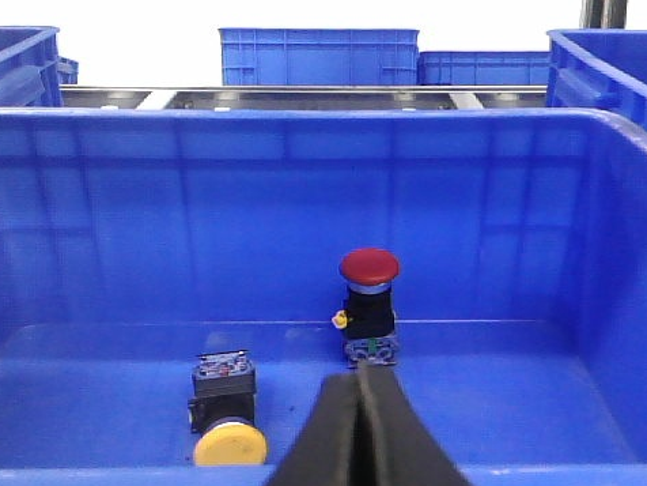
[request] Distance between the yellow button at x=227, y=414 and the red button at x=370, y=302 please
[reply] about 107 mm
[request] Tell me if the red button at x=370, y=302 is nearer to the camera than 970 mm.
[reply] yes
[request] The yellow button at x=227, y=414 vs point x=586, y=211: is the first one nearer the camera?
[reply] yes
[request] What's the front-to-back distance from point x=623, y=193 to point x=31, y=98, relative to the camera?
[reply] about 190 mm
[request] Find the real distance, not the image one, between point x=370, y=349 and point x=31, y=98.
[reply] about 356 mm
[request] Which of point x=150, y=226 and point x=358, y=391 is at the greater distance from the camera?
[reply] point x=150, y=226
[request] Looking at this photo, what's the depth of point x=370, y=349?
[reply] about 417 mm
